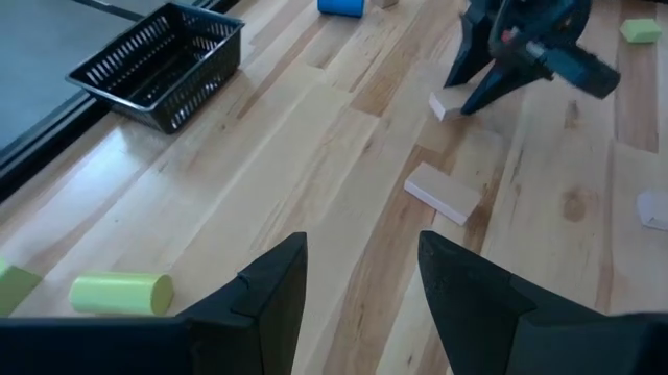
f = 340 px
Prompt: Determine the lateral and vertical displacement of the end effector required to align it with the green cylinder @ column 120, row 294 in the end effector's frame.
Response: Go 0.165 metres to the left and 0.096 metres down.

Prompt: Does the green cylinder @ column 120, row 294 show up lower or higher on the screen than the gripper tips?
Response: The green cylinder @ column 120, row 294 is lower in the picture.

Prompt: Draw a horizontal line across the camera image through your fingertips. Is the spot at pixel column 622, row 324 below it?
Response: Yes.

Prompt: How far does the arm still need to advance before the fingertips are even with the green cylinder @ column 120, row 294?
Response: 0.103 metres more.

